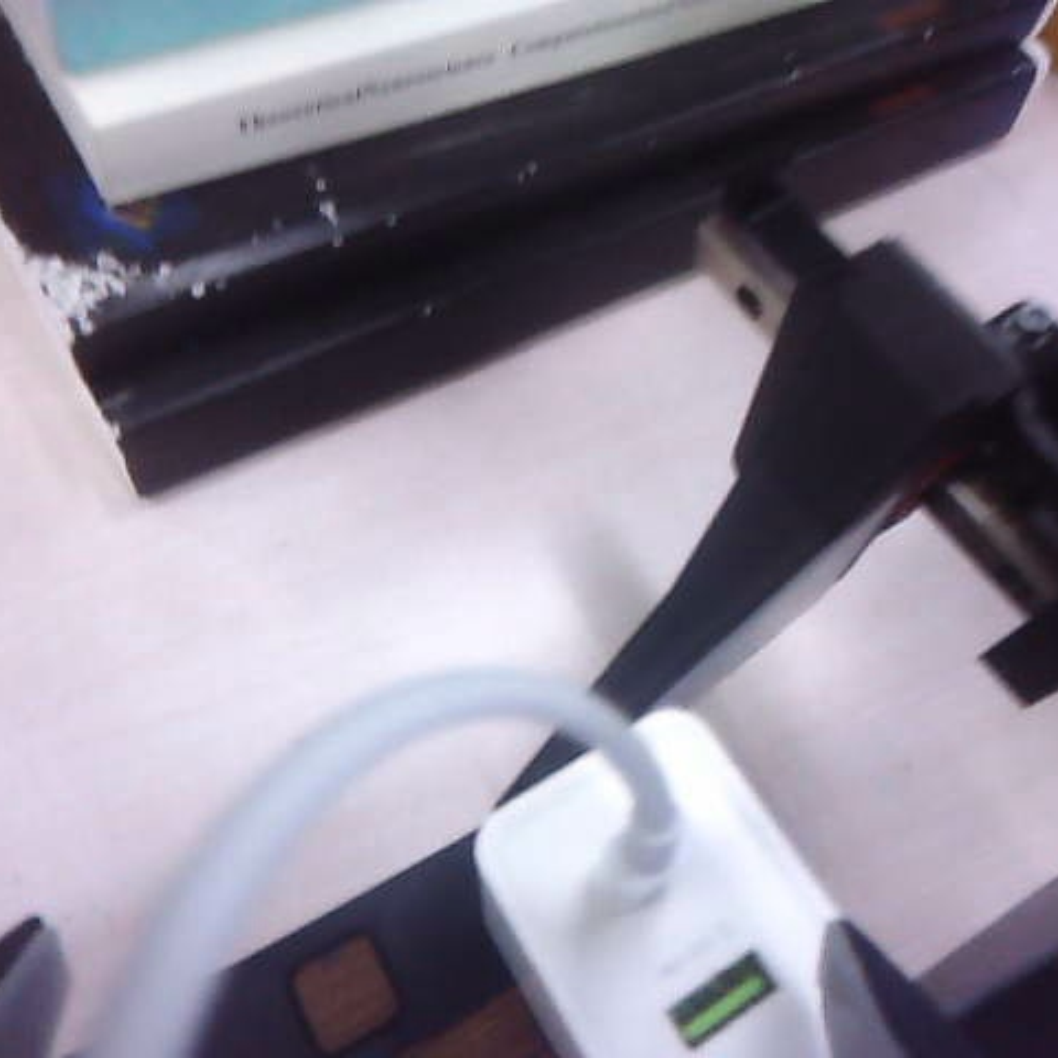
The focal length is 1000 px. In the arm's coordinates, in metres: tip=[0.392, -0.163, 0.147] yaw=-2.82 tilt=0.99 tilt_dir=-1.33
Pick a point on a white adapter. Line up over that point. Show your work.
White adapter: at (704, 968)
Where the gripper would land: (405, 985)
Error right in the image ≈ 0.031 m
Error up in the image ≈ -0.001 m
Image right, in the arm's axes = (cos(yaw), sin(yaw)) = (cos(-2.82), sin(-2.82)) = (-0.949, -0.316)
Image up, in the arm's axes = (-sin(yaw), cos(yaw)) = (0.316, -0.949)
Move = error right × image right + error up × image up = 0.031 × (-0.949, -0.316) + (-0.001) × (0.316, -0.949) = (-0.030, -0.009) m
Goal = tip + move = (0.392, -0.163) + (-0.030, -0.009) = (0.362, -0.172) m
Distance to move = √((-0.030)² + (-0.009)²) = 0.031 m
Lined up before moving (within 0.02 m)? 0.031 ≥ 0.02, so no
